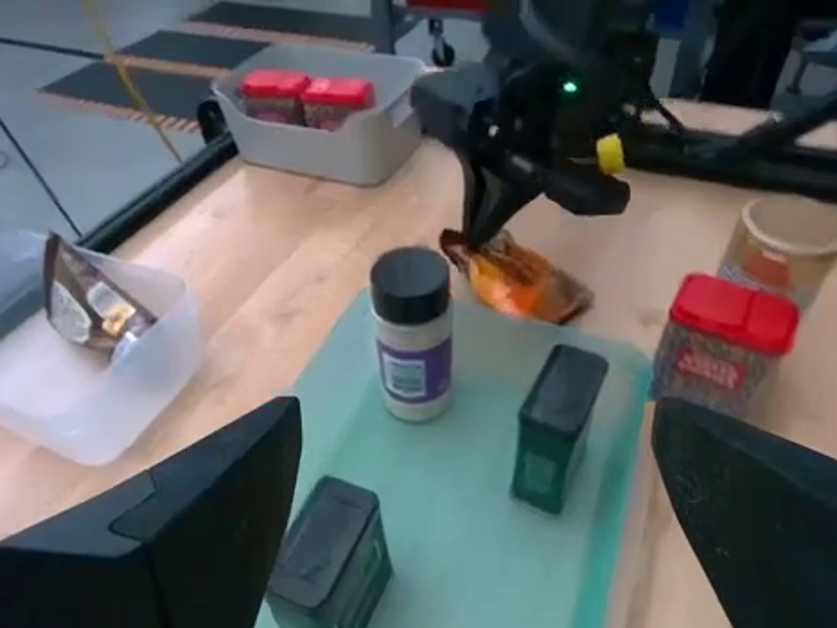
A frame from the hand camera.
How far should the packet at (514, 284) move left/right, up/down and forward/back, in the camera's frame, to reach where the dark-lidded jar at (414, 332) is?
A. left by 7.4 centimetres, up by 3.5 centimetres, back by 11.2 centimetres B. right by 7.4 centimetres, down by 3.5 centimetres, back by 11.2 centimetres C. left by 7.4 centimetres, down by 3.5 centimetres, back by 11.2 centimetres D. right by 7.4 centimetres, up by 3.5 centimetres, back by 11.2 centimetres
C. left by 7.4 centimetres, down by 3.5 centimetres, back by 11.2 centimetres
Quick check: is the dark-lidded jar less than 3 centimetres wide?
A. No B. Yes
A. No
